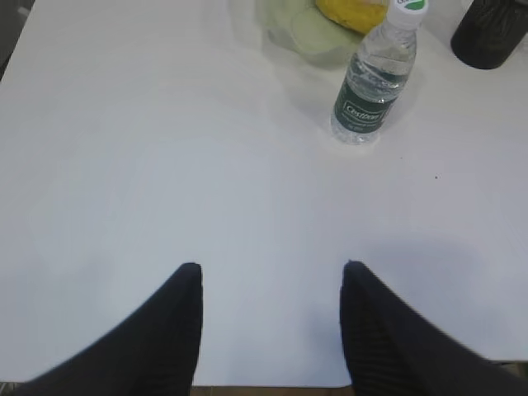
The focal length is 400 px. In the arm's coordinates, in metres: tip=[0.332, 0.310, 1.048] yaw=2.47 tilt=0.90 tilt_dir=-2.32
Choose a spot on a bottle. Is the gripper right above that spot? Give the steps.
Bottle: at (380, 66)
Going straight down, the gripper lands at: (237, 379)
Offset right in the image ≈ 0.120 m
Offset up in the image ≈ 0.257 m
Image right, in the arm's axes = (cos(yaw), sin(yaw)) = (cos(2.47), sin(2.47)) = (-0.783, 0.622)
Image up, in the arm's axes = (-sin(yaw), cos(yaw)) = (-0.622, -0.783)
Move = offset right · image right + offset up · image up = 0.120 · (-0.783, 0.622) + 0.257 · (-0.622, -0.783) = (-0.254, -0.127) m
New position = tip + move = (0.332, 0.310) + (-0.254, -0.127) = (0.078, 0.183) m
Distance to move = √((-0.254)² + (-0.127)²) = 0.284 m
Lined up (within 0.02 m)? 0.284 ≥ 0.02, so no
